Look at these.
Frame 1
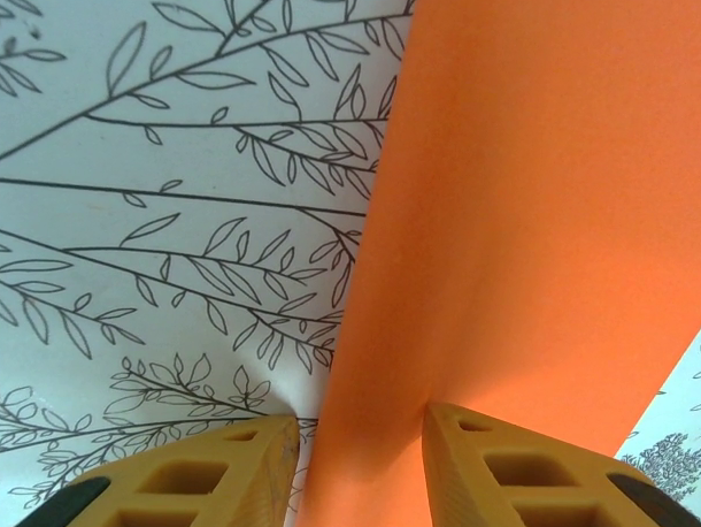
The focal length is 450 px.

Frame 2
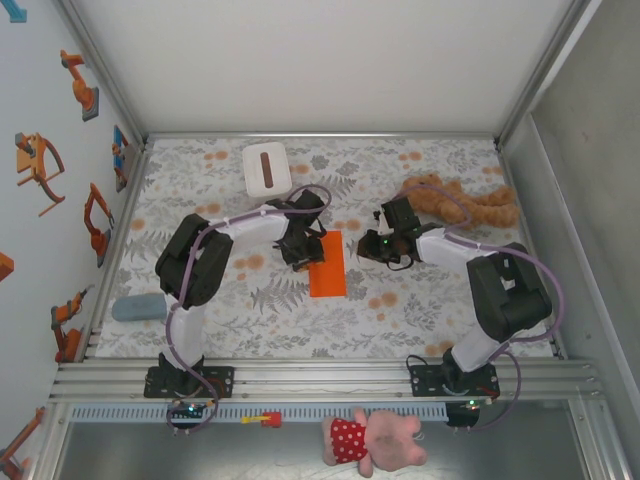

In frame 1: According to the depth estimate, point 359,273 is 3.0 in from the camera.
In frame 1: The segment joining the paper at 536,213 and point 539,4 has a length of 1.3 in.
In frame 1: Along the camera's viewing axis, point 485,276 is 3.3 in out.
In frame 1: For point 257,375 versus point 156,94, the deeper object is point 257,375.
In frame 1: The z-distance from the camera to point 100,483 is 2.5 in.
